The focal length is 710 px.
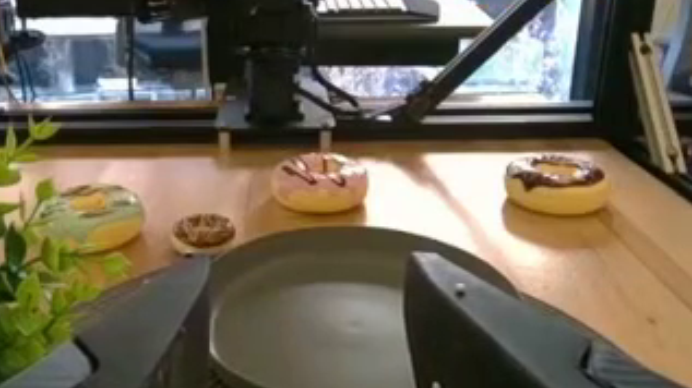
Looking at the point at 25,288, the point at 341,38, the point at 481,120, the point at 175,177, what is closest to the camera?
the point at 25,288

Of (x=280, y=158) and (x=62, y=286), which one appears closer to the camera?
(x=62, y=286)

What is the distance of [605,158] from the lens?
779mm

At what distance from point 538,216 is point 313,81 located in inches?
12.88

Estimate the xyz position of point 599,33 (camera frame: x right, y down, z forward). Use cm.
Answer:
(27.5, -17.8, 81.2)

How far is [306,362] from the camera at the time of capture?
40.6 cm

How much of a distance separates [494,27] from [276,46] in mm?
231

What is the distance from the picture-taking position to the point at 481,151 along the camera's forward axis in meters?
0.781

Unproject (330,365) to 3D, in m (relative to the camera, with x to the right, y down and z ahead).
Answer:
(-0.010, 0.096, 0.407)

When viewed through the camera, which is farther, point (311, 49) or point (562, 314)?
point (311, 49)

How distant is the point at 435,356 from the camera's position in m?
0.098

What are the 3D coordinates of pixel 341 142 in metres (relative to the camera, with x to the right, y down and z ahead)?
(-0.008, -0.058, 0.796)

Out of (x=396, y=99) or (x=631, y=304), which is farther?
(x=396, y=99)

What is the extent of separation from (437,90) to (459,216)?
0.213 m

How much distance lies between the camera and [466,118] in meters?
0.818

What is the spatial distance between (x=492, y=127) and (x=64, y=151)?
1.565 ft

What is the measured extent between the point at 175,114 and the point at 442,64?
495 millimetres

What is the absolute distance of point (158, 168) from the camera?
0.705 metres

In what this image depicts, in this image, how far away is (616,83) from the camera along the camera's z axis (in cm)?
81.5

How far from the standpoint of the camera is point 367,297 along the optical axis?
483mm

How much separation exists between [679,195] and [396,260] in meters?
0.329

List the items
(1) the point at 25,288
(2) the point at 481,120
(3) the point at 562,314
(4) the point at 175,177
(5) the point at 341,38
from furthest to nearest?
1. (5) the point at 341,38
2. (2) the point at 481,120
3. (4) the point at 175,177
4. (3) the point at 562,314
5. (1) the point at 25,288

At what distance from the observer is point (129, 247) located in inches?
21.24
